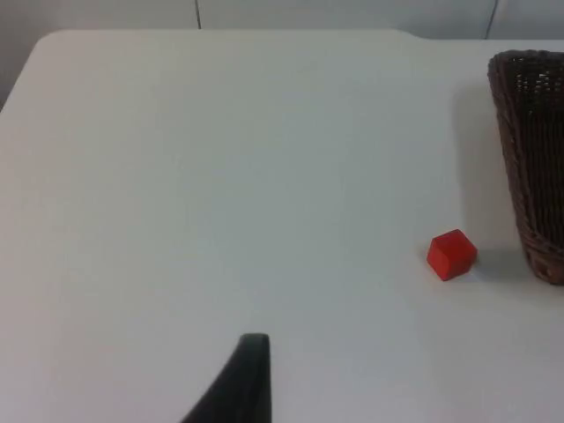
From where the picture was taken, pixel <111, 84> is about 65.8 cm away.
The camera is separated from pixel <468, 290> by 47.3 cm.
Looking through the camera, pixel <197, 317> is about 45.0 cm away.
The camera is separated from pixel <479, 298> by 46.8 cm.
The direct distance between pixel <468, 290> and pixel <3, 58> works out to 68.2 cm.
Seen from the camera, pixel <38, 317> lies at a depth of 44.7 cm.
